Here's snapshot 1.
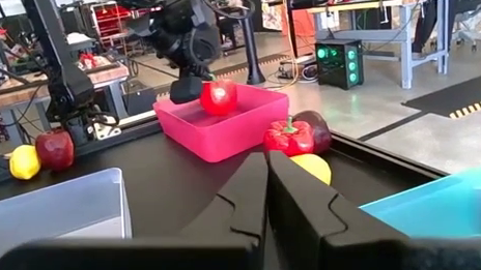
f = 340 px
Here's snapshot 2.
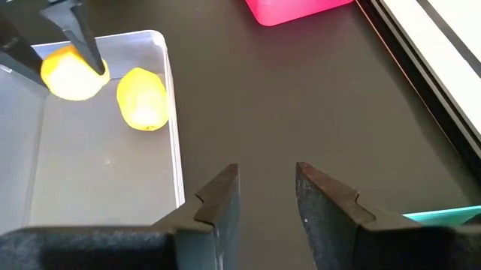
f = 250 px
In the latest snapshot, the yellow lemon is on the left.
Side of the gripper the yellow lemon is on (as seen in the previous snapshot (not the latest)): right
